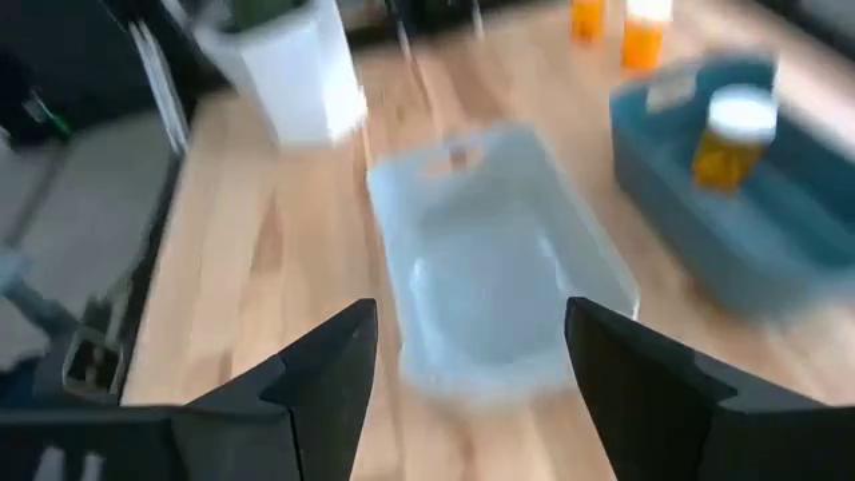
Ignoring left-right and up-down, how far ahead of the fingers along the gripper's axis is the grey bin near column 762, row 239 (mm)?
216

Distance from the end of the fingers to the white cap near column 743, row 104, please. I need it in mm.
333

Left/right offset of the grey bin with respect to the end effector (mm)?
right by 237

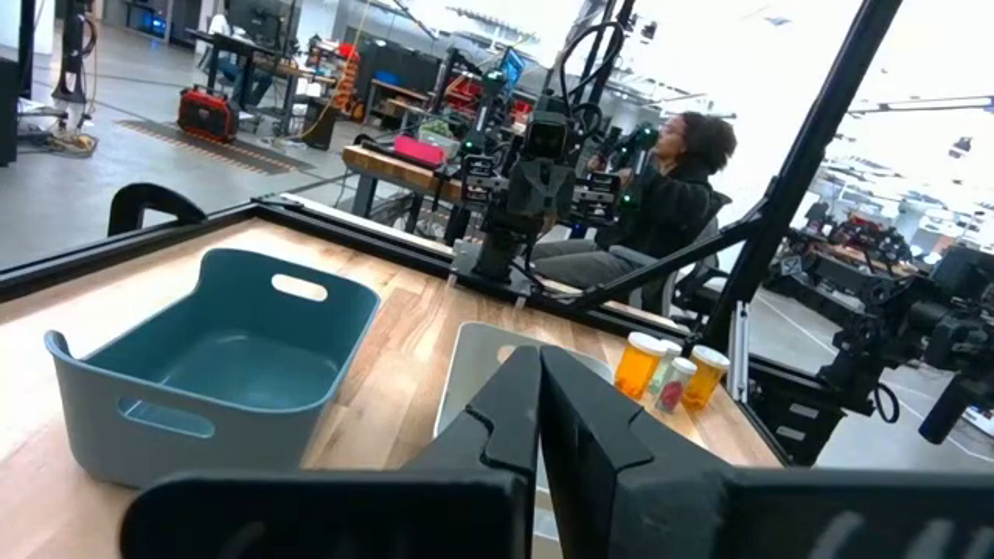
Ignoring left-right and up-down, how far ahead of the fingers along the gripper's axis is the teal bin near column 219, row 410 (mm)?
119

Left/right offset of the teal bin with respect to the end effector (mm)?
left by 153

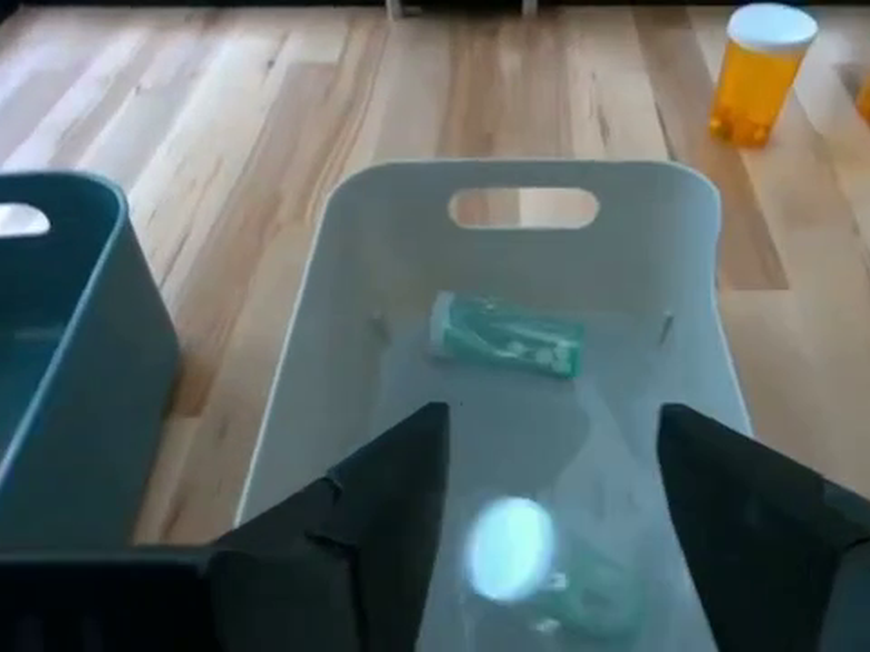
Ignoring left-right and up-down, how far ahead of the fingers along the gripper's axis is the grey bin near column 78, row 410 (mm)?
61

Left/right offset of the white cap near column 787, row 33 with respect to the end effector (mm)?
right by 138

